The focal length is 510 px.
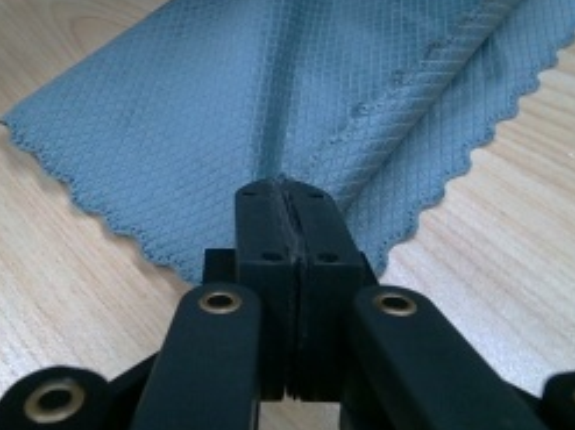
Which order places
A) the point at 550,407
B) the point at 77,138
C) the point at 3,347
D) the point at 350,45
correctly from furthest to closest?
the point at 350,45 → the point at 77,138 → the point at 3,347 → the point at 550,407

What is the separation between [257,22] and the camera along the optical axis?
0.171 m

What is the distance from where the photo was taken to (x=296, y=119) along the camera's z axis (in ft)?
0.498

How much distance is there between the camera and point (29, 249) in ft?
0.416

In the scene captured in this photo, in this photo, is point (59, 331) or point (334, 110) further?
point (334, 110)

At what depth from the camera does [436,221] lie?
5.24 inches

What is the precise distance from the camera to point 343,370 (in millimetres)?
79

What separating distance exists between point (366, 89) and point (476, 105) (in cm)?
3.2

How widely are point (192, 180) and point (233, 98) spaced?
3.6 centimetres

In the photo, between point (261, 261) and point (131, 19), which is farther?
point (131, 19)

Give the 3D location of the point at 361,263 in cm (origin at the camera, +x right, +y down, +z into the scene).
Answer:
(1.1, 0.7, 7.8)

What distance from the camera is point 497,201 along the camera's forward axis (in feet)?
0.449

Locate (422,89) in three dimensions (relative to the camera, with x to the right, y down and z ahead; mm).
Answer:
(40, -38, 156)

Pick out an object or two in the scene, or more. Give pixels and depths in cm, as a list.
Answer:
- fabric (303, 80): 16.0 cm

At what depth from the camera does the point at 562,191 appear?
0.455 feet

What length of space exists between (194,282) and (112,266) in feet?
0.073

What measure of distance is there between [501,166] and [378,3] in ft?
0.254

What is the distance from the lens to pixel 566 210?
0.444 ft
